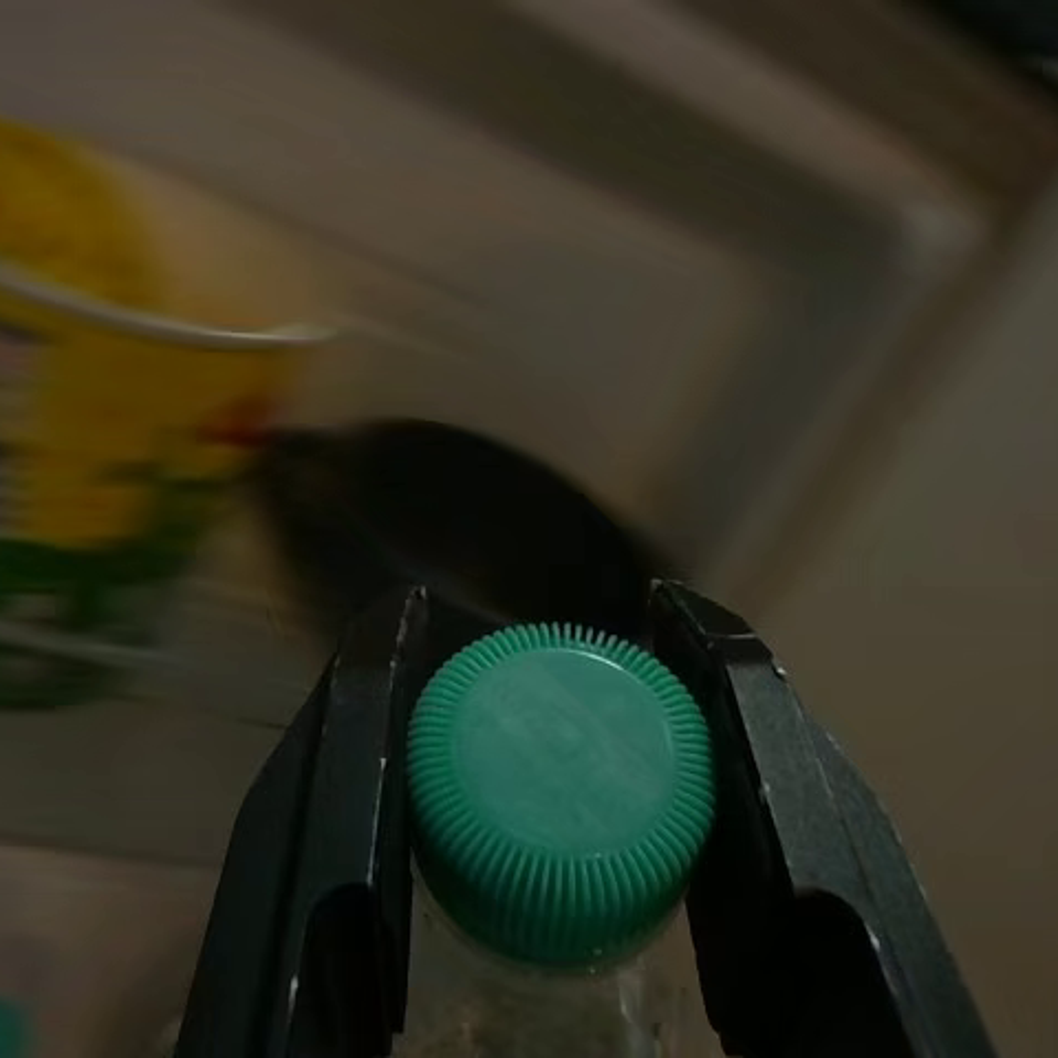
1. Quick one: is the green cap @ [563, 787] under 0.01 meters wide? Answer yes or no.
No
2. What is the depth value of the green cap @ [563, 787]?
0.075 meters
